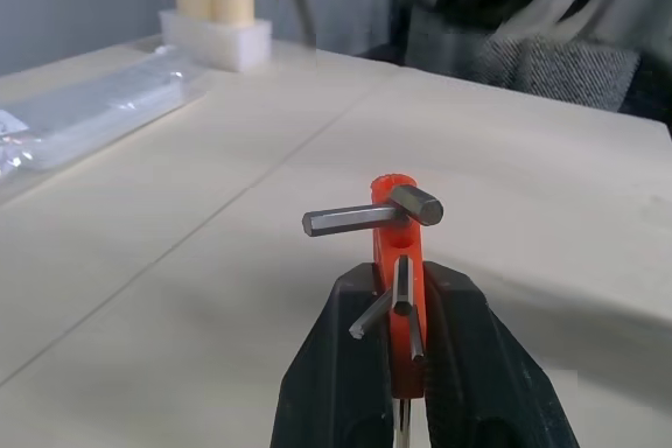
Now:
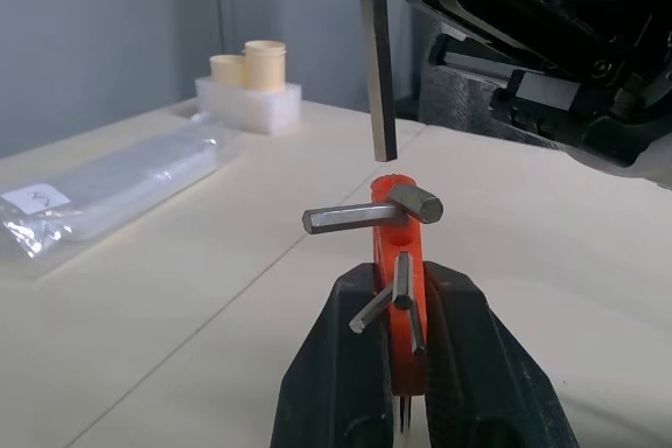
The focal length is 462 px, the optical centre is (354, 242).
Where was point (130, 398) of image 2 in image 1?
[100, 316]
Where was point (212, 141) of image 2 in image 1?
[179, 75]
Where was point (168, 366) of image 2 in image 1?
[138, 288]
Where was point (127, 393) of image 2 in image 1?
[97, 312]
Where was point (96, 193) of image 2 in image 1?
[56, 121]
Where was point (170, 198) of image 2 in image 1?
[136, 131]
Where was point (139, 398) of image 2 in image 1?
[109, 316]
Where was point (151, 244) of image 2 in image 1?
[116, 174]
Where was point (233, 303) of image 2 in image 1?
[203, 231]
